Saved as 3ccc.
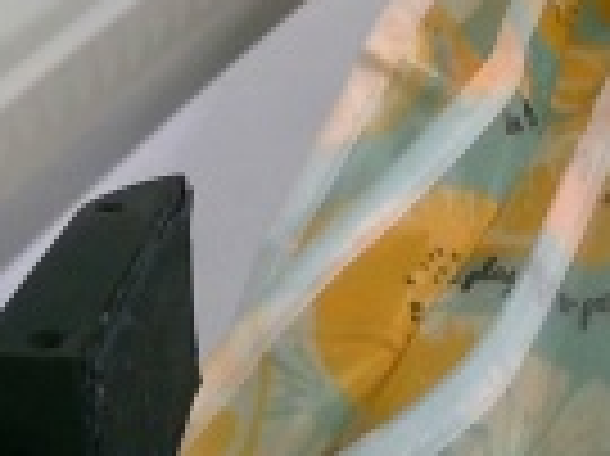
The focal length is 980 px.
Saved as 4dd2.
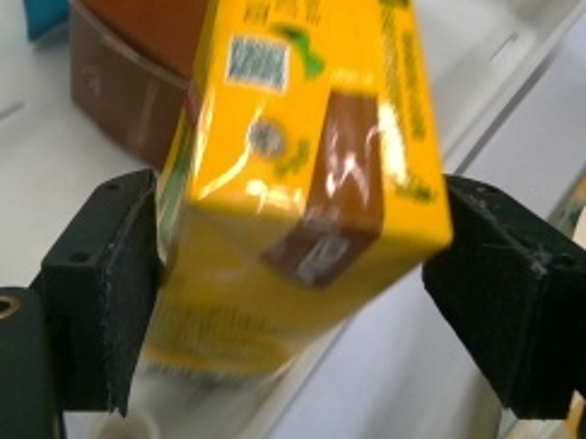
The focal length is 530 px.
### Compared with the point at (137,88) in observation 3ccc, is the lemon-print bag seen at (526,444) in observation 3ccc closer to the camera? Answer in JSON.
{"estimate": true}

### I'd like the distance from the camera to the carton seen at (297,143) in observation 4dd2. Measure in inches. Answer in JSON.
{"estimate_in": 3.1}

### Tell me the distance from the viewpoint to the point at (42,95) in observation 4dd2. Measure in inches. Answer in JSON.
{"estimate_in": 7.5}

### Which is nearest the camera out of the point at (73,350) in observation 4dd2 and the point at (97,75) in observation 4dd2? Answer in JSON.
{"estimate": "point at (73,350) in observation 4dd2"}

